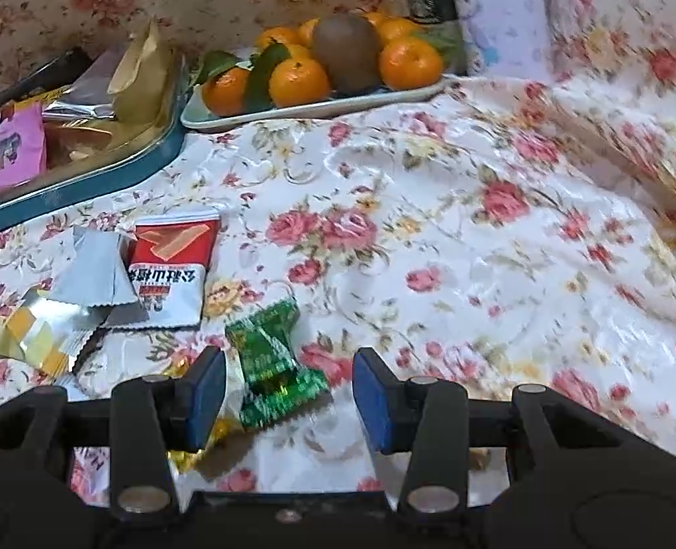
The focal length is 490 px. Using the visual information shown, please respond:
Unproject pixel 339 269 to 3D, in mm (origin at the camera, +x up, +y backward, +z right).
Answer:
(2, -224, 1)

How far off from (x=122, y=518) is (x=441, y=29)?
1.234 ft

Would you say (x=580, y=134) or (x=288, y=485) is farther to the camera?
(x=580, y=134)

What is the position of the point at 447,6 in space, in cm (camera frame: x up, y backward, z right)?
(19.8, -32.6, 8.6)

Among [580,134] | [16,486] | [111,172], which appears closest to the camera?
[16,486]

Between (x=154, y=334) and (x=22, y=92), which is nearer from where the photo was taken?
(x=154, y=334)

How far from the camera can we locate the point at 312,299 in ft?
0.707

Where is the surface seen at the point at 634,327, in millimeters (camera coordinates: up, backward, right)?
(-23, -170, 118)

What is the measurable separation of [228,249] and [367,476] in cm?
14.0

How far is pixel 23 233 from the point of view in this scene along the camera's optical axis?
0.969 ft

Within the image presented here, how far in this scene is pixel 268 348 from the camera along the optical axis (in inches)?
7.17

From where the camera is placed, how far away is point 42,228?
295 millimetres

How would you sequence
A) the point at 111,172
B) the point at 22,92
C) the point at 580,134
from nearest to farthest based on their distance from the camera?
the point at 580,134, the point at 111,172, the point at 22,92

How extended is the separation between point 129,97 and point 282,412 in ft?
0.823

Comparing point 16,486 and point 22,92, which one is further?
point 22,92

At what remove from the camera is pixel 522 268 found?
20.4cm

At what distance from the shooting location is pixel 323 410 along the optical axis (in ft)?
0.582

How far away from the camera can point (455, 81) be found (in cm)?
32.3

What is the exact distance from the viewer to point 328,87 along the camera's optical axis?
315 millimetres

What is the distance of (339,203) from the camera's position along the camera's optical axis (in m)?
0.256

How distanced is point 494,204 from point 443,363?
9.4 centimetres

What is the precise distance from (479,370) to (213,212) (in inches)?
6.37

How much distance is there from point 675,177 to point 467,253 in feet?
0.333
